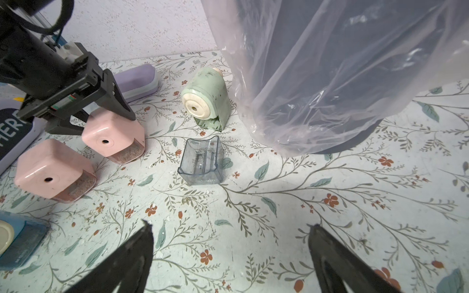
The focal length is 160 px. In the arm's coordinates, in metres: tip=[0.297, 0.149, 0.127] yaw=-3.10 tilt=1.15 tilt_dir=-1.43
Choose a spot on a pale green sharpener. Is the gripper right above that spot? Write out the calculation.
Pale green sharpener: at (207, 99)
Spot straight below the gripper: (257, 260)
Error right in the picture ~ -0.047 m
Error up in the picture ~ 0.175 m
Picture right, in the arm's axes = (cos(yaw), sin(yaw)) = (cos(-3.10), sin(-3.10)) = (-0.999, -0.042)
Picture up, in the arm's axes = (-sin(yaw), cos(yaw)) = (0.042, -0.999)
Move = error right * picture right + error up * picture up = -0.047 * (-0.999, -0.042) + 0.175 * (0.042, -0.999) = (0.054, -0.173) m
New position = tip + move = (0.297, 0.149) + (0.054, -0.173) = (0.351, -0.024) m
Length of the move = sqrt(0.054**2 + (-0.173)**2) = 0.181 m
Lined up (within 0.02 m)? 0.181 >= 0.02, so no
